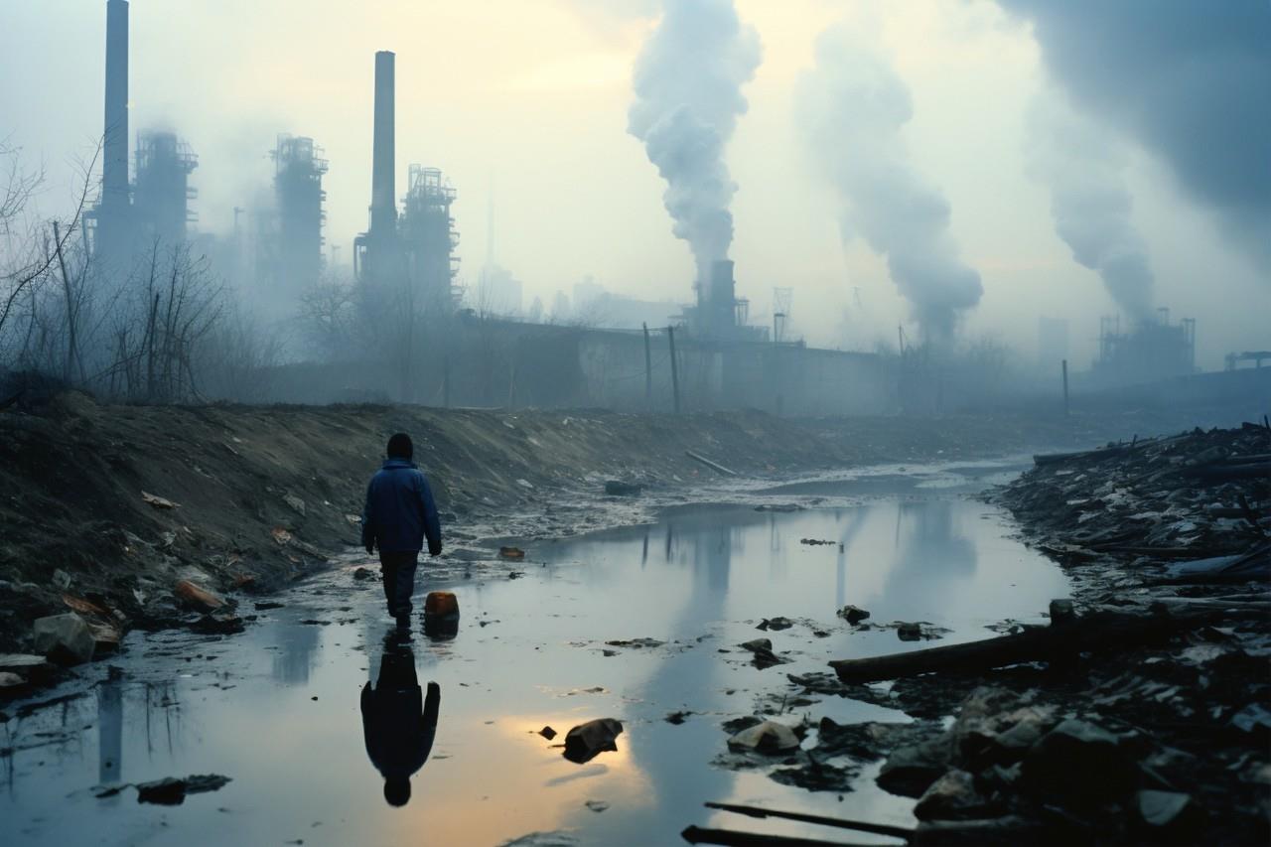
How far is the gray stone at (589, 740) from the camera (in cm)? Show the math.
Opposite edges: (562, 752), (623, 727)
True size ≈ 32.9 cm
Apparent size = sqrt((623 - 562)^2 + (752 - 727)^2) = 66 px
Focal length ≈ 1060 px
Distance from the camera = focal length * true size / apparent size = 1060 * 32.9 / 66 = 528.4 cm
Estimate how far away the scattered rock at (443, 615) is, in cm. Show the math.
Opposite edges: (441, 590), (441, 639)
True size ≈ 40.8 cm
Apparent size = 639 - 590 = 49 px
Distance from the camera = focal length * true size / apparent size = 1060 * 40.8 / 49 = 882.6 cm
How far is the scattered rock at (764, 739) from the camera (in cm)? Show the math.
Opposite edges: (732, 735), (799, 745)
True size ≈ 33.9 cm
Apparent size = sqrt((799 - 732)^2 + (745 - 735)^2) = 68 px
Distance from the camera = focal length * true size / apparent size = 1060 * 33.9 / 68 = 528.4 cm
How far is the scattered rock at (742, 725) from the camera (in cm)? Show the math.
Opposite edges: (723, 730), (760, 717)
True size ≈ 21.2 cm
Apparent size = sqrt((760 - 723)^2 + (730 - 717)^2) = 39 px
Distance from the camera = focal length * true size / apparent size = 1060 * 21.2 / 39 = 576.2 cm
